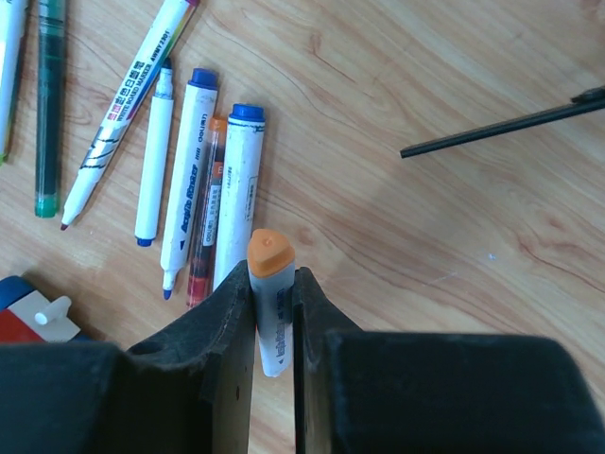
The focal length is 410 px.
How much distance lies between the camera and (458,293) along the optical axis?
0.619ft

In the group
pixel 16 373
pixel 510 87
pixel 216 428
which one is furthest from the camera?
pixel 510 87

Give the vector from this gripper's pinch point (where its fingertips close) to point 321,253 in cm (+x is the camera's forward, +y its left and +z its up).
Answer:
(4.3, -1.9, 0.4)

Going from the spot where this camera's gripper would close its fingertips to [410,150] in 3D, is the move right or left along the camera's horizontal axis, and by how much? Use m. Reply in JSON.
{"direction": "right", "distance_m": 0.053}

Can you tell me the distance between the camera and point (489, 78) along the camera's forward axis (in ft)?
0.522

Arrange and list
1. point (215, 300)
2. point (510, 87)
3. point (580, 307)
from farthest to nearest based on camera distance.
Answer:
point (580, 307)
point (510, 87)
point (215, 300)

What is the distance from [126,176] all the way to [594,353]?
9.22 inches

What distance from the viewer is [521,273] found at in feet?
0.596

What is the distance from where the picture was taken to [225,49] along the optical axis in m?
0.169

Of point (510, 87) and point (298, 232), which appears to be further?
point (298, 232)

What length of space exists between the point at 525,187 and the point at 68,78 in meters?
0.207

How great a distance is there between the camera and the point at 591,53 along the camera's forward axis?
0.152 meters

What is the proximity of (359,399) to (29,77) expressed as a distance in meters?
0.218

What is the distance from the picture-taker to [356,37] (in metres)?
0.161

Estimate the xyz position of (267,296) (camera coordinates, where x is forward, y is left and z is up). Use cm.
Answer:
(11.7, 1.0, -2.0)

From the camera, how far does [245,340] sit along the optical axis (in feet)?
0.342

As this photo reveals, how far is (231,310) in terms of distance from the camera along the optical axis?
97mm

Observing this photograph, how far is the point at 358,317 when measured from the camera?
0.199 meters

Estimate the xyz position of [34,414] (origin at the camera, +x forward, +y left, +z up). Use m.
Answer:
(0.030, 0.020, -0.014)

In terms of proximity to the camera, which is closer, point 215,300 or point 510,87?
point 215,300

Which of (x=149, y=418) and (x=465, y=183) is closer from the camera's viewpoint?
(x=149, y=418)

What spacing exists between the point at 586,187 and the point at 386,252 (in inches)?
3.33

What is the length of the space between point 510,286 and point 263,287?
126mm

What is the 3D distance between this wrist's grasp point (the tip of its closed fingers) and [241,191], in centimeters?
4.2

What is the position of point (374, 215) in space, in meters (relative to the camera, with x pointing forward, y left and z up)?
(0.182, -0.032, 0.005)

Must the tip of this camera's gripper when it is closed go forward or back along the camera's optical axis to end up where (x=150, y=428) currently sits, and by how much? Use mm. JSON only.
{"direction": "back", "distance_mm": 102}

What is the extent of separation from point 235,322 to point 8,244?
19.1 centimetres
